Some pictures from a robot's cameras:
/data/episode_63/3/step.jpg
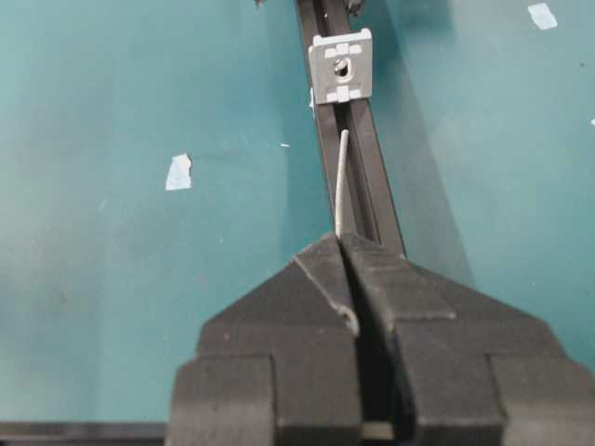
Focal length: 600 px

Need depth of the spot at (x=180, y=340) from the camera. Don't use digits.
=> twenty-one centimetres
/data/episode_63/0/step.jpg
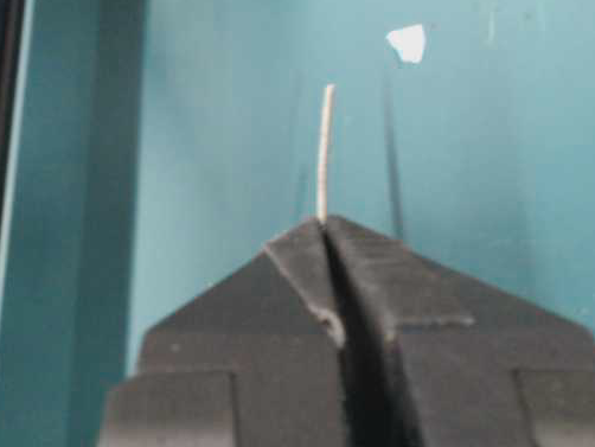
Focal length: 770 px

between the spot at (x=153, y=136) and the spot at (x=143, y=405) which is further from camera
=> the spot at (x=153, y=136)
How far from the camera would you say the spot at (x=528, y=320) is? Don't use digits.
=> nine centimetres
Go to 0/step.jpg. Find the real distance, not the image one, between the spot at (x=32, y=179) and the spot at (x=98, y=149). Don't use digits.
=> two centimetres
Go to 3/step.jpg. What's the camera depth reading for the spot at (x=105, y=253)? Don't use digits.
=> twenty-four centimetres
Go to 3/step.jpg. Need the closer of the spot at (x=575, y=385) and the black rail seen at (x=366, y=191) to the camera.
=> the spot at (x=575, y=385)
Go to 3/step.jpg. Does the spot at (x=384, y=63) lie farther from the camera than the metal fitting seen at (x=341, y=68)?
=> yes
